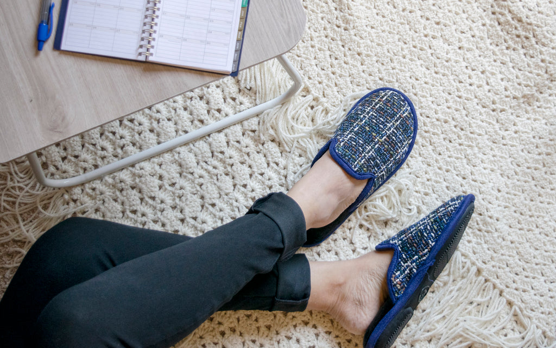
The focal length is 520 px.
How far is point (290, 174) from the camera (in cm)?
77.6
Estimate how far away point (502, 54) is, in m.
0.809
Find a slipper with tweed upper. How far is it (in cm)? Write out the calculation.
Pixel: (370, 146)
Edge pixels: (313, 246), (399, 92)
Size in pixels = √((399 - 313)² + (246 - 92)²) = 176 px
True size ≈ 25.8 cm
Distance = focal length · true size / size in pixels = 520 · 25.8 / 176 = 76.2 cm
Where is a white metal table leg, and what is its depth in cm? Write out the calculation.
Pixel: (171, 142)
Edge pixels: (43, 184), (301, 84)
Size in pixels = √((301 - 43)² + (184 - 84)²) = 277 px
True size ≈ 40.5 cm
Distance = focal length · true size / size in pixels = 520 · 40.5 / 277 = 76.0 cm
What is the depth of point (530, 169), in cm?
78.7
